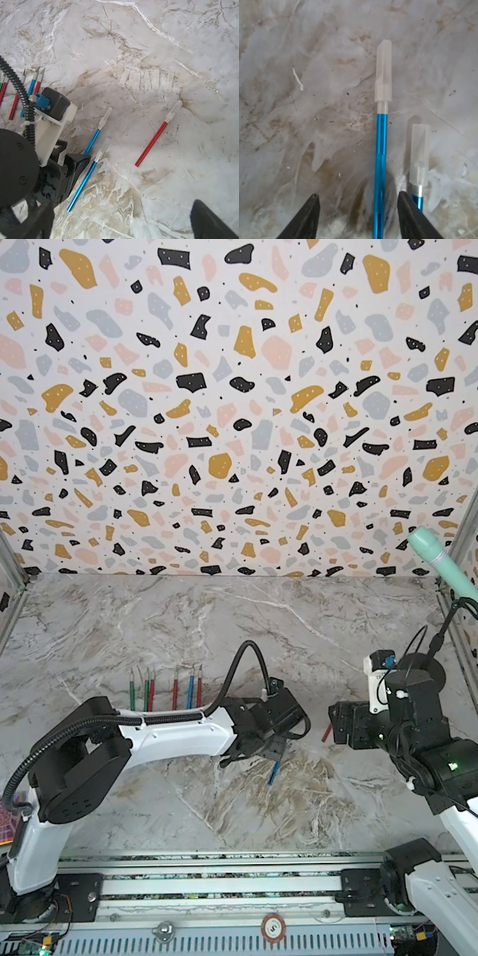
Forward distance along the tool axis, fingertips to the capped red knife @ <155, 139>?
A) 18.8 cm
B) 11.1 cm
A
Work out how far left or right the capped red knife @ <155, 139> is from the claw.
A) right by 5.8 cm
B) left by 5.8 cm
A
